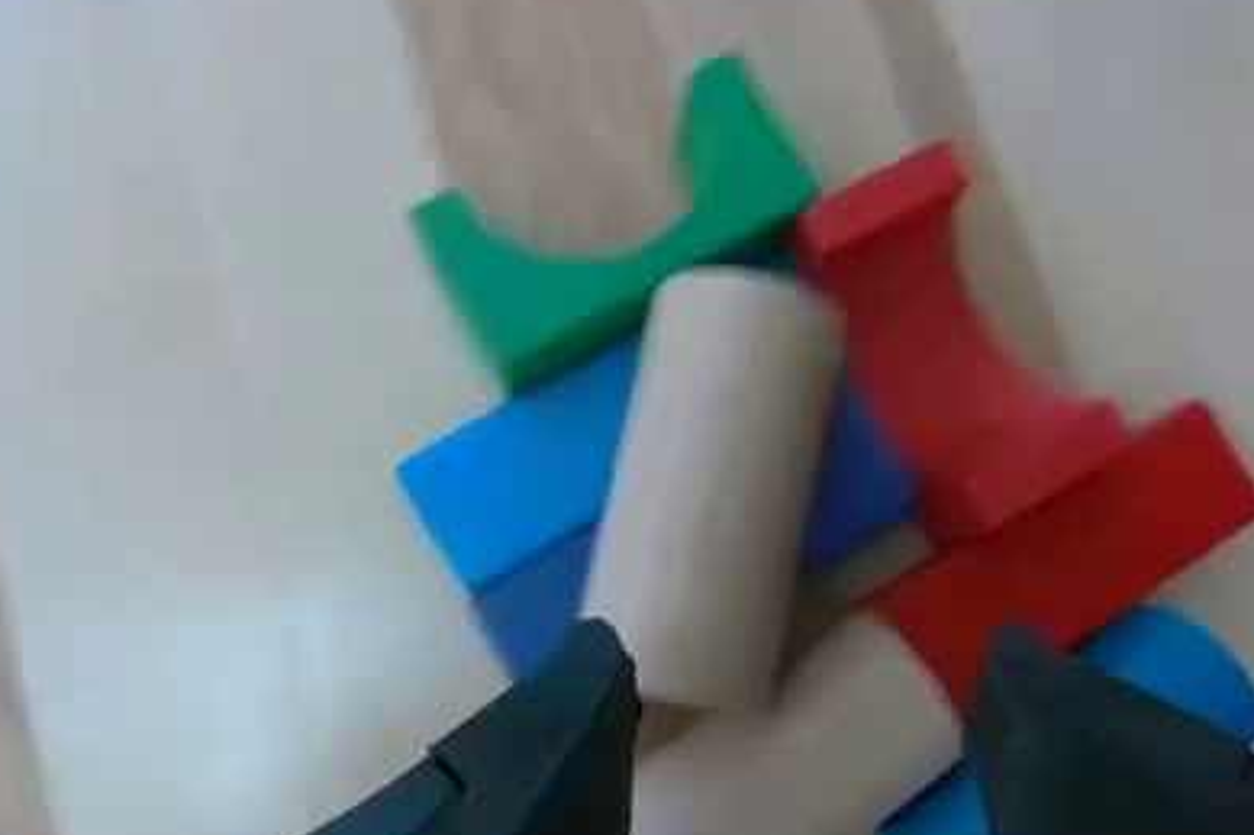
If a text caption were centered exactly between the tan cylinder at pixel x=697, y=552 and the blue block at pixel x=1155, y=646, on which side of the caption would the tan cylinder at pixel x=697, y=552 be: right or left?
a) right
b) left
b
From the viewpoint of someone standing in front of the camera but facing toward the lens, on which side, right or left, does the blue block at pixel x=1155, y=646 sit relative to the long green block at pixel x=546, y=304?
a) left
b) right
a
In a top-to-bottom list of what's in the photo, would the long green block at pixel x=546, y=304 be placed after the tan cylinder at pixel x=697, y=552?
a) yes
b) no
b
